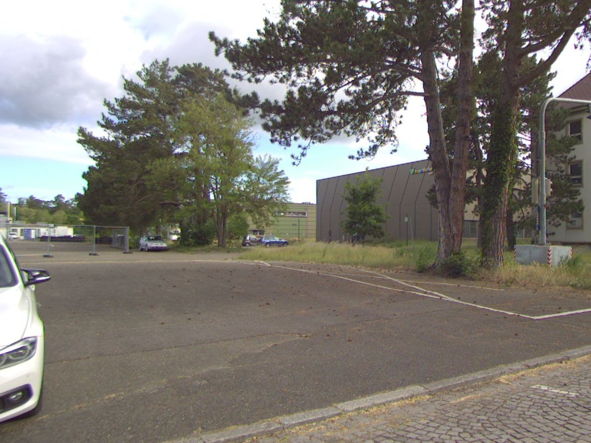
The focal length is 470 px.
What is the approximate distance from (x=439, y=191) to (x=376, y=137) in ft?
19.2

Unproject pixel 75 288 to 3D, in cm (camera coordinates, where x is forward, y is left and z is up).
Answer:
(1053, 475, -139)

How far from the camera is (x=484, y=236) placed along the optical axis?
14.9 m

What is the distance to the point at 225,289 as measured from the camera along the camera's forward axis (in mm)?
10712

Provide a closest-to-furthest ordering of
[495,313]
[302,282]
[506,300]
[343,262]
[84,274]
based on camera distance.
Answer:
[495,313] < [506,300] < [302,282] < [84,274] < [343,262]

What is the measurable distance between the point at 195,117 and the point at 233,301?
34.2 meters

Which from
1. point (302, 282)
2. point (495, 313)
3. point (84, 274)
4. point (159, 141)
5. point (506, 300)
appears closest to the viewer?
point (495, 313)

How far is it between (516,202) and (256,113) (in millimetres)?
28375

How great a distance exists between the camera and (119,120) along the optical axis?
47.1 meters

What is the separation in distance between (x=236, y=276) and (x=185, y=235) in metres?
31.6

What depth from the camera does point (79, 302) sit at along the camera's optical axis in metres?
8.94

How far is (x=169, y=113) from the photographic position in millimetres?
45112

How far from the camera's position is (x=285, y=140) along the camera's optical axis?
1793 cm

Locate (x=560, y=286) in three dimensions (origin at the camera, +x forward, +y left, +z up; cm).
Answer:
(1137, -658, -155)

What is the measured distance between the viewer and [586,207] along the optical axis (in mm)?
37944

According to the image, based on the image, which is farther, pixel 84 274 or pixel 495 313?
pixel 84 274

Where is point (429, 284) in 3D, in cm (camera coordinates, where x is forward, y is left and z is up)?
(1200, -346, -156)

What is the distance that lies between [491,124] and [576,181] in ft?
96.7

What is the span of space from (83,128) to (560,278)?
43219mm

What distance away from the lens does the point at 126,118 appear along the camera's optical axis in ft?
150

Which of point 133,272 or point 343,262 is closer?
point 133,272

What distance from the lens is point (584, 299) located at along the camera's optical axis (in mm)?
9711

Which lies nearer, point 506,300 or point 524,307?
point 524,307
